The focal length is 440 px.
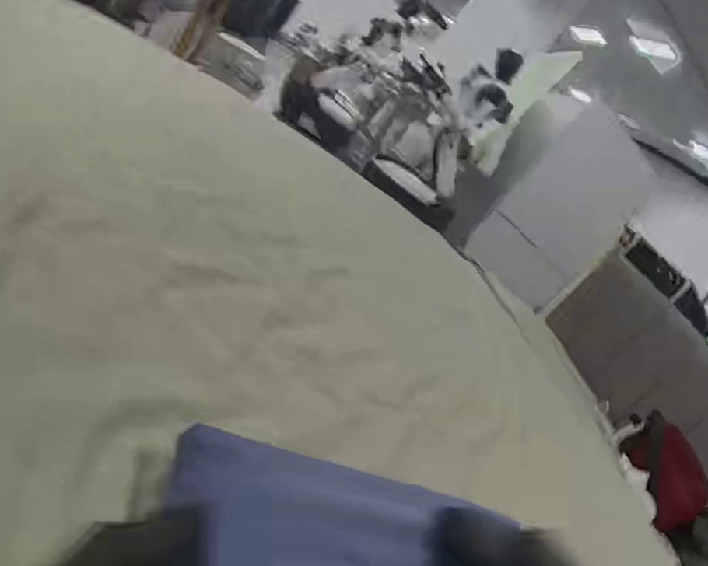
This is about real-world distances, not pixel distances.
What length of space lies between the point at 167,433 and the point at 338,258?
1.234 ft

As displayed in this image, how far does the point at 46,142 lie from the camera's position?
320mm

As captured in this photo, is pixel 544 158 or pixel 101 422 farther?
pixel 544 158

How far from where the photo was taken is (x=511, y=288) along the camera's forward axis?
3590 mm

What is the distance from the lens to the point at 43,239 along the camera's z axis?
0.24 m

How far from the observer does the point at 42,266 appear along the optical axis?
22.5 cm

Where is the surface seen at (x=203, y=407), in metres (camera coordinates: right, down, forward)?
(-0.086, 0.071, 0.237)

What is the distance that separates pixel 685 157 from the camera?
22.116 ft

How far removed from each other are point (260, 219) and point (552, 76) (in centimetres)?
379.0

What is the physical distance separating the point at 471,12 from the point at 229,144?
5.94 meters

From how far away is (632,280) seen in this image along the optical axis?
3.985 ft

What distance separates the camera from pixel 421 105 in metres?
3.68

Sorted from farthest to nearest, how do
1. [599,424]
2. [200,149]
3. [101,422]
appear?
[599,424] > [200,149] > [101,422]

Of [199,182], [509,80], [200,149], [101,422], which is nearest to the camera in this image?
[101,422]

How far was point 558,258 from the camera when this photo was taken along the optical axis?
345.3cm

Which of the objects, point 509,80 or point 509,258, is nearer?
point 509,80

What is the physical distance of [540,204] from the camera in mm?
3261

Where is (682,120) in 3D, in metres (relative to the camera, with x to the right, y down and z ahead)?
(6.556, -3.353, 6.972)

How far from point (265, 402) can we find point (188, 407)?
2.36 inches

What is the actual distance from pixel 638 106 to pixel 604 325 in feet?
30.40

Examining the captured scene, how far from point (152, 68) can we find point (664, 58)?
8.83 m

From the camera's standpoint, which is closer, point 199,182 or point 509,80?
point 199,182

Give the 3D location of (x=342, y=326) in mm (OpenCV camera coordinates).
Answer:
(-11, 43, 431)
